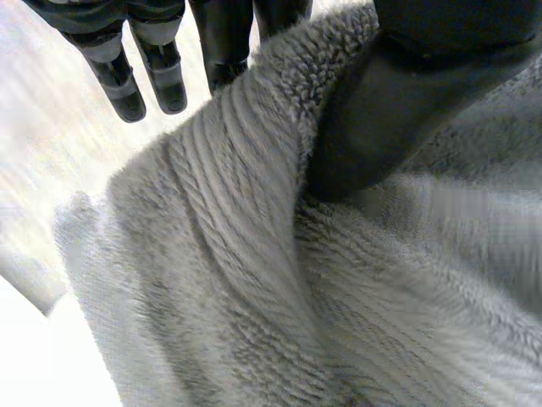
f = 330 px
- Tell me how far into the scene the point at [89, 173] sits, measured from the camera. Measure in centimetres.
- 55.9 cm
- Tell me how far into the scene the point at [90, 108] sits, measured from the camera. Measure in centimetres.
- 53.5 cm
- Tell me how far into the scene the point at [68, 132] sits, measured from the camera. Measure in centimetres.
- 53.2 cm
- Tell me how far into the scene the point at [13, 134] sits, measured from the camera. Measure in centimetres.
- 50.6 cm
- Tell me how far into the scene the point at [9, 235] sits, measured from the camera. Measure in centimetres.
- 53.9 cm
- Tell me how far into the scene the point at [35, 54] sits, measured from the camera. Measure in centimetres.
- 49.1 cm
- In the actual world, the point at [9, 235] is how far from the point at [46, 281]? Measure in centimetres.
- 9.9 cm
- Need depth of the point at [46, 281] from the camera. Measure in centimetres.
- 57.6 cm
